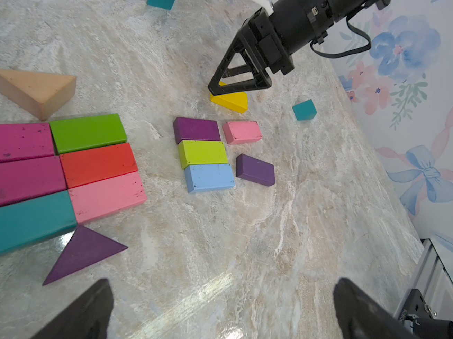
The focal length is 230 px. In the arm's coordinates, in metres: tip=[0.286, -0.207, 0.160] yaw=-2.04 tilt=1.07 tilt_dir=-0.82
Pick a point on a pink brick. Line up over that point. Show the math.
Pink brick: pixel (242, 131)
Spot straight below the gripper: (134, 289)
Offset right in the image ~ 0.114 m
Offset up in the image ~ 0.188 m
Image right, in the arm's axes = (cos(yaw), sin(yaw)) = (cos(-2.04), sin(-2.04)) = (-0.452, -0.892)
Image up, in the arm's axes = (-sin(yaw), cos(yaw)) = (0.892, -0.452)
Move = offset right * image right + offset up * image up = 0.114 * (-0.452, -0.892) + 0.188 * (0.892, -0.452) = (0.116, -0.187) m
Goal = tip + move = (0.286, -0.207) + (0.116, -0.187) = (0.402, -0.394) m
Distance to move = sqrt(0.116**2 + (-0.187)**2) = 0.220 m
Lined up already (within 0.02 m)? 0.220 >= 0.02, so no
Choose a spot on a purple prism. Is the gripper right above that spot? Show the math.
Purple prism: pixel (81, 253)
Spot straight below the gripper: (134, 289)
Offset right in the image ~ -0.049 m
Offset up in the image ~ 0.021 m
Image right, in the arm's axes = (cos(yaw), sin(yaw)) = (cos(-2.04), sin(-2.04)) = (-0.452, -0.892)
Image up, in the arm's axes = (-sin(yaw), cos(yaw)) = (0.892, -0.452)
Move = offset right * image right + offset up * image up = -0.049 * (-0.452, -0.892) + 0.021 * (0.892, -0.452) = (0.041, 0.034) m
Goal = tip + move = (0.286, -0.207) + (0.041, 0.034) = (0.327, -0.173) m
Distance to move = sqrt(0.041**2 + 0.034**2) = 0.053 m
Lined up (within 0.02 m)? 0.053 >= 0.02, so no
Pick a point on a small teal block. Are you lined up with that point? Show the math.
Small teal block: pixel (304, 110)
Spot straight below the gripper: (134, 289)
Offset right in the image ~ 0.270 m
Offset up in the image ~ 0.292 m
Image right, in the arm's axes = (cos(yaw), sin(yaw)) = (cos(-2.04), sin(-2.04)) = (-0.452, -0.892)
Image up, in the arm's axes = (-sin(yaw), cos(yaw)) = (0.892, -0.452)
Move = offset right * image right + offset up * image up = 0.270 * (-0.452, -0.892) + 0.292 * (0.892, -0.452) = (0.138, -0.373) m
Goal = tip + move = (0.286, -0.207) + (0.138, -0.373) = (0.424, -0.580) m
Distance to move = sqrt(0.138**2 + (-0.373)**2) = 0.398 m
Lined up (within 0.02 m)? 0.398 >= 0.02, so no
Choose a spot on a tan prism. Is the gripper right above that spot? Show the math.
Tan prism: pixel (36, 90)
Spot straight below the gripper: (134, 289)
Offset right in the image ~ -0.113 m
Offset up in the image ~ 0.136 m
Image right, in the arm's axes = (cos(yaw), sin(yaw)) = (cos(-2.04), sin(-2.04)) = (-0.452, -0.892)
Image up, in the arm's axes = (-sin(yaw), cos(yaw)) = (0.892, -0.452)
Move = offset right * image right + offset up * image up = -0.113 * (-0.452, -0.892) + 0.136 * (0.892, -0.452) = (0.172, 0.039) m
Goal = tip + move = (0.286, -0.207) + (0.172, 0.039) = (0.458, -0.168) m
Distance to move = sqrt(0.172**2 + 0.039**2) = 0.176 m
Lined up (within 0.02 m)? 0.176 >= 0.02, so no
